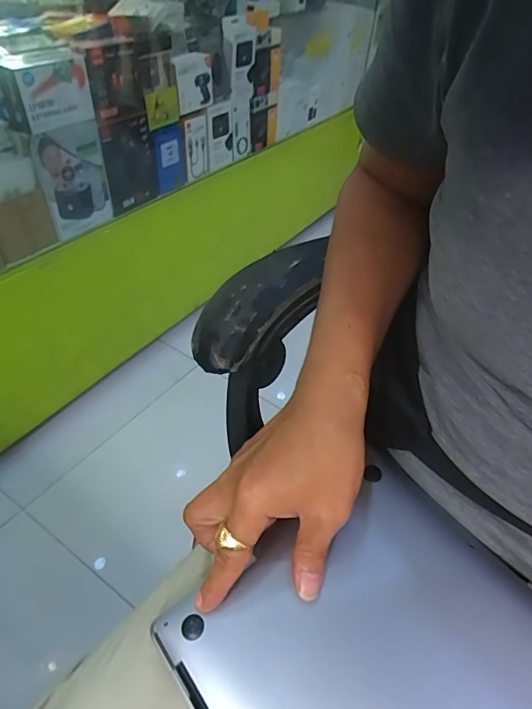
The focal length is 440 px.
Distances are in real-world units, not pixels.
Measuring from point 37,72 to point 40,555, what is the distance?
0.921 m

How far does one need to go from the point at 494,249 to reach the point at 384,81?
146 millimetres

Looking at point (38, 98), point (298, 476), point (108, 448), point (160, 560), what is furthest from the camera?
point (108, 448)

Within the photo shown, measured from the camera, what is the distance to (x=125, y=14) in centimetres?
111.3

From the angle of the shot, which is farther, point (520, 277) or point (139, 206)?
point (139, 206)

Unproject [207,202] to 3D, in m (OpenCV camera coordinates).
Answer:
(-0.166, -0.435, 1.294)

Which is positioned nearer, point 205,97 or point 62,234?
point 62,234

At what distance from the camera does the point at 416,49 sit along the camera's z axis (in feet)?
0.853

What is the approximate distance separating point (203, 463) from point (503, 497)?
3.111 feet

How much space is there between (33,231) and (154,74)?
17.41 inches

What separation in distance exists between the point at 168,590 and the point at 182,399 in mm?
953

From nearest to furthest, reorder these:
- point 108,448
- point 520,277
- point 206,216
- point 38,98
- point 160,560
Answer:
point 520,277 < point 38,98 < point 160,560 < point 108,448 < point 206,216

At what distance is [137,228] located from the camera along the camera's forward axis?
3.620 feet

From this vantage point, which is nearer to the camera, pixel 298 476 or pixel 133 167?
pixel 298 476

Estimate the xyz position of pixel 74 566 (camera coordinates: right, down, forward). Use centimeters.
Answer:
(-40.8, 45.2, 93.2)

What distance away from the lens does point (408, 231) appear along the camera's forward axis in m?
0.380

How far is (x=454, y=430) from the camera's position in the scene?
31.2cm

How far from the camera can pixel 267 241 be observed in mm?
1692

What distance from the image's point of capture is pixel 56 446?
1076 millimetres

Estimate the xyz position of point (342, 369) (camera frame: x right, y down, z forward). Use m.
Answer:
(0.053, 0.011, 0.305)

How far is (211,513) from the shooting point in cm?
29.8

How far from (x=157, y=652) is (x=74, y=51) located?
100.8 centimetres

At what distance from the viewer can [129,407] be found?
1.196 m
